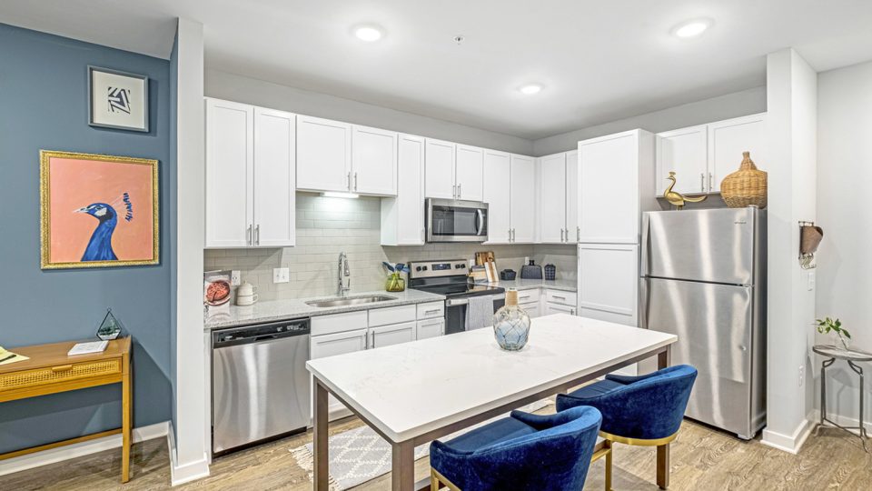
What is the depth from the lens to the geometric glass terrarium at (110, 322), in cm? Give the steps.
Opposite edges: (109, 308), (109, 340)
Physical span across the view ≈ 21.1 cm
Span in the image = 340 - 308 = 32 px
Focal length ≈ 420 px
Depth = focal length · physical span / span in the image = 420 · 21.1 / 32 = 276.9 cm
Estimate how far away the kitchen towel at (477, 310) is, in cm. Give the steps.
Opposite edges: (479, 296), (479, 329)
Physical span across the view ≈ 30.8 cm
Span in the image = 329 - 296 = 33 px
Depth = focal length · physical span / span in the image = 420 · 30.8 / 33 = 392.0 cm
